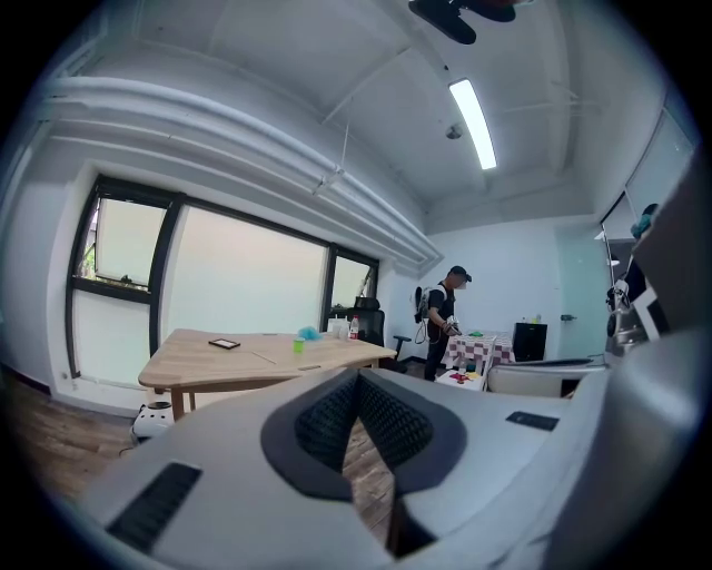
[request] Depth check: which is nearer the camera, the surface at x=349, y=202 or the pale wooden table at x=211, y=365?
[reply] the pale wooden table at x=211, y=365
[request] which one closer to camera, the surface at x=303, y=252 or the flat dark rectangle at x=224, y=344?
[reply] the flat dark rectangle at x=224, y=344
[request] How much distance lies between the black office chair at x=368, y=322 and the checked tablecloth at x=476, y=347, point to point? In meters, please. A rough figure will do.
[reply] ~1.2 metres
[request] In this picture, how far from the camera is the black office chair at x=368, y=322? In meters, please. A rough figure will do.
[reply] ~2.0 metres
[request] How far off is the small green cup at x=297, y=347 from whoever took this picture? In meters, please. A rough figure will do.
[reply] ~0.9 metres
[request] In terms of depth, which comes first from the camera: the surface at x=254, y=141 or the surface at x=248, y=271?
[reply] the surface at x=254, y=141
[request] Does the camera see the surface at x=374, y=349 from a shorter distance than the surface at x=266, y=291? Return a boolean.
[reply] true
